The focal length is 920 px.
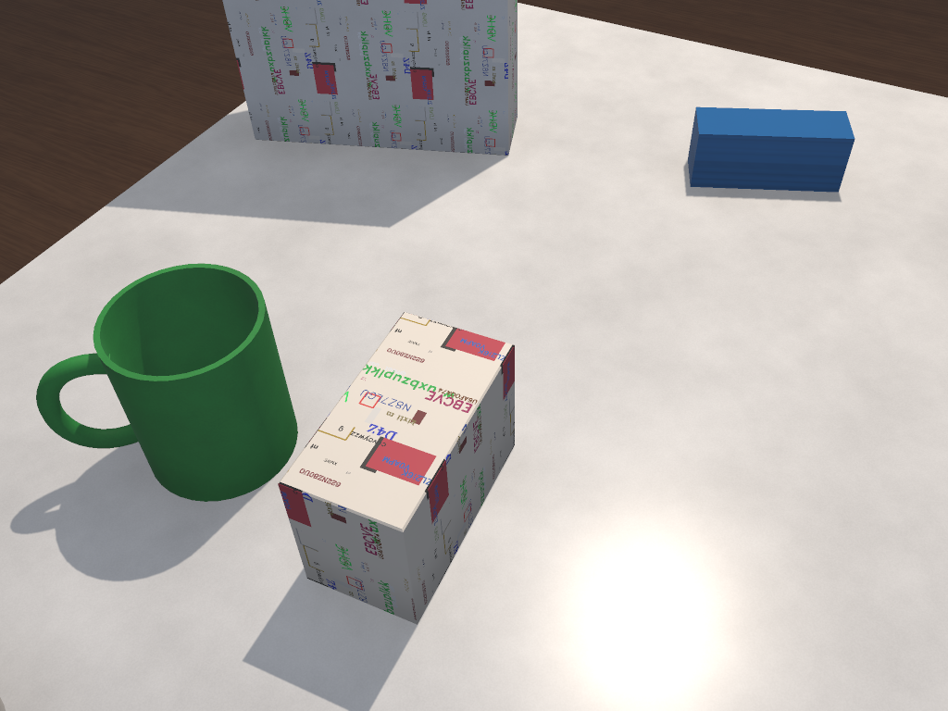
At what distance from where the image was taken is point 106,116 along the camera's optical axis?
6.624ft

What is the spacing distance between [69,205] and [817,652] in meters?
1.73

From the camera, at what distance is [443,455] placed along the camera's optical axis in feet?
1.25

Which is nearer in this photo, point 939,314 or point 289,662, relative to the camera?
point 289,662

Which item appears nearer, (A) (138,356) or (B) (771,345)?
(A) (138,356)

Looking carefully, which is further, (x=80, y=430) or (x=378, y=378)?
(x=80, y=430)

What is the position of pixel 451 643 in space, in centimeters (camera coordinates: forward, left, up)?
(40.5, 1.0, -12.6)

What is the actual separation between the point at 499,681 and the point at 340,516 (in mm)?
100

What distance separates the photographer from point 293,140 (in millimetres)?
681

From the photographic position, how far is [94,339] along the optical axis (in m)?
0.42

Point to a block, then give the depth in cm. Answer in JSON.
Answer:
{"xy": [769, 149], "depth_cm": 60.2}

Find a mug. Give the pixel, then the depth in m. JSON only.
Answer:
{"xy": [198, 412], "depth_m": 0.414}

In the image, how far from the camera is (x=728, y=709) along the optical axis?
381 mm

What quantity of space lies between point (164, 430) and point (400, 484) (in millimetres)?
124

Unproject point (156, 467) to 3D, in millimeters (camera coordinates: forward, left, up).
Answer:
(454, 156, -55)

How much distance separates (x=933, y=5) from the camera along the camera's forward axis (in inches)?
88.77

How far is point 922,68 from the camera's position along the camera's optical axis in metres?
2.05

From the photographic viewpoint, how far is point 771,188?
2.046 feet

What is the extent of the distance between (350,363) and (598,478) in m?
0.16
